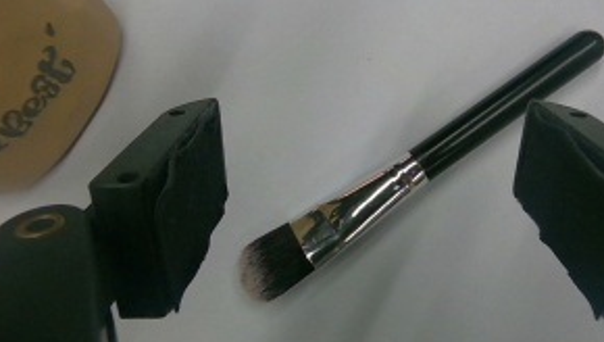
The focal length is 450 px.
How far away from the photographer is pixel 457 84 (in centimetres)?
14.8

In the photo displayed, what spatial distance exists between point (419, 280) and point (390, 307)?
0.013 m

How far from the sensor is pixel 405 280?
144 millimetres

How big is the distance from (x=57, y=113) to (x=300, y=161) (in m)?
0.076

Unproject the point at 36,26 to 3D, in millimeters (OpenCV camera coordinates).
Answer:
(-71, -39, 125)

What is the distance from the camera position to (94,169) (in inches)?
6.39

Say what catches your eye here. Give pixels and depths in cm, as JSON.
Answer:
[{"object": "brush", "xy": [421, 174], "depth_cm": 14.1}]

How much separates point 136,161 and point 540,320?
0.415ft

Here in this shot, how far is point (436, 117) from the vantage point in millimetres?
148

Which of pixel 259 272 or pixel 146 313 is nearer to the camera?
pixel 146 313

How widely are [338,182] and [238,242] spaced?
3.9 cm

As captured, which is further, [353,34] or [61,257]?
[353,34]

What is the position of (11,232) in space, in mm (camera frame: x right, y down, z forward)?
(-45, 9, 74)

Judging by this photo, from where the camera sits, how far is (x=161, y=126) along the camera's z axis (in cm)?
9.6

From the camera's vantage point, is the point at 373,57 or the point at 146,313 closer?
the point at 146,313

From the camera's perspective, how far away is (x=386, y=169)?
144 mm

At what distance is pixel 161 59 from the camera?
0.536ft

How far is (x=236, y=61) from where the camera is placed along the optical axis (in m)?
0.159
